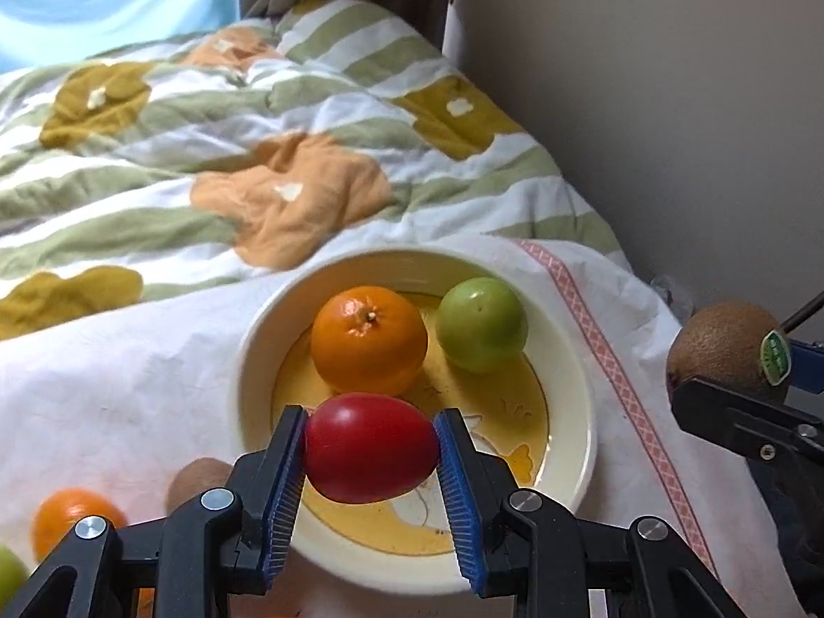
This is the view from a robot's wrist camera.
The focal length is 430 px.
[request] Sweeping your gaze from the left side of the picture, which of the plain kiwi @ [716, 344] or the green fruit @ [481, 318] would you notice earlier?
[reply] the green fruit
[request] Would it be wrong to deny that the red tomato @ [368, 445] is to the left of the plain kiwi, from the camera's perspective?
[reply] yes
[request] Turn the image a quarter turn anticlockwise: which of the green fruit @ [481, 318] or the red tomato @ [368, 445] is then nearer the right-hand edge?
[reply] the red tomato
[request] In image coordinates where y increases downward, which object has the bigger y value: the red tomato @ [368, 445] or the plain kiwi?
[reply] the red tomato
